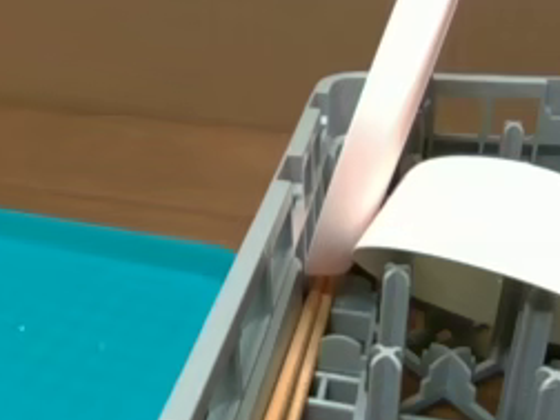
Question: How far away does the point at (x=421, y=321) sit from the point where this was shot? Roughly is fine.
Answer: Around 39 centimetres

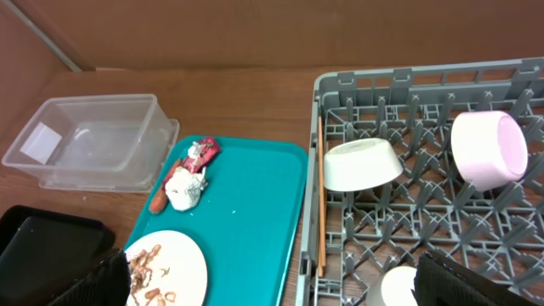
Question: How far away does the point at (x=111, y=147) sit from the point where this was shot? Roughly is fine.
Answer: Around 71 centimetres

